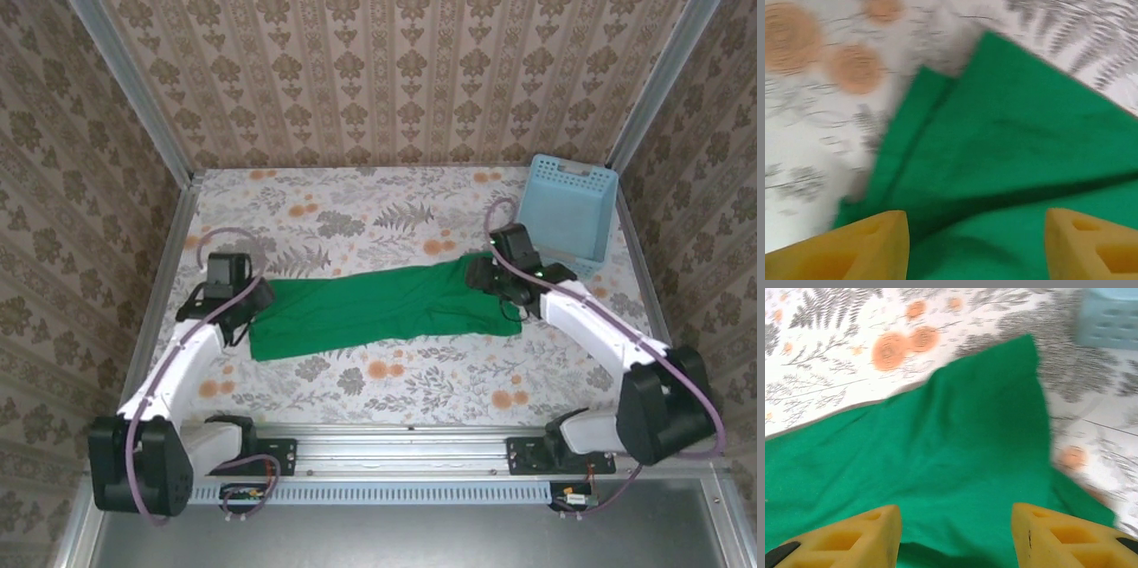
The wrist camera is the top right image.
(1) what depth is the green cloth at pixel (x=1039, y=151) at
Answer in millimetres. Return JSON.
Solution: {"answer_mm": 205}
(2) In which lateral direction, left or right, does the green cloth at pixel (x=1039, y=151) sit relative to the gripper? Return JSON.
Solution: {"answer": "right"}
